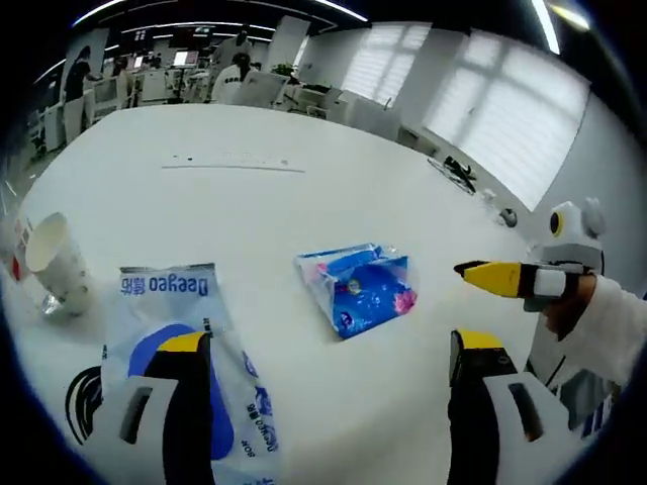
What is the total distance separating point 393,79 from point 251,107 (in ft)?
10.334

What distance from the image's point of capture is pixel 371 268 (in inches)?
10.21

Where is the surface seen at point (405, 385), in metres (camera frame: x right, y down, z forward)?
(0.079, 0.151, 0.177)

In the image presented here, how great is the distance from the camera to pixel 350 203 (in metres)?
0.396

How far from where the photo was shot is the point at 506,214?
3.485 ft

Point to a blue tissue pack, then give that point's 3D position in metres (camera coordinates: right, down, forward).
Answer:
(359,288), at (0.034, 0.055, 0.242)

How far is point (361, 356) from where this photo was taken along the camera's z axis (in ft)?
0.627

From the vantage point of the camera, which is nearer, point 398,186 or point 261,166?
point 261,166

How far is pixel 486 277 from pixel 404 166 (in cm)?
74.6

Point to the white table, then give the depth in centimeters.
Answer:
(303, 131), 65.9 centimeters

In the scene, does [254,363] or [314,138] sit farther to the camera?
[314,138]

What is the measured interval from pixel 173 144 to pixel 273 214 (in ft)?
1.064

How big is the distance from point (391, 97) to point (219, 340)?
3.722 metres

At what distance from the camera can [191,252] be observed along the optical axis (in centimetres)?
20.3

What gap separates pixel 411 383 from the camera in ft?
0.591

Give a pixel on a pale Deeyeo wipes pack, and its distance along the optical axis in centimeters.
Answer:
(172, 303), 14.0 centimeters

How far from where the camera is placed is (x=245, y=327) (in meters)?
0.172

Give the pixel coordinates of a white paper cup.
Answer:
[56,261]

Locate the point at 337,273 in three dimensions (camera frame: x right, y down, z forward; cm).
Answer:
(0.7, 3.3, 21.6)

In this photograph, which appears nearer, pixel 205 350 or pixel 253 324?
pixel 205 350

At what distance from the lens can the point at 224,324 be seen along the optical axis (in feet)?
0.520

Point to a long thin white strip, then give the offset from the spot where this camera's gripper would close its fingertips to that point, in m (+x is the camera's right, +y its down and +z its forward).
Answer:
[233, 163], offset (-0.184, -0.201, 0.238)
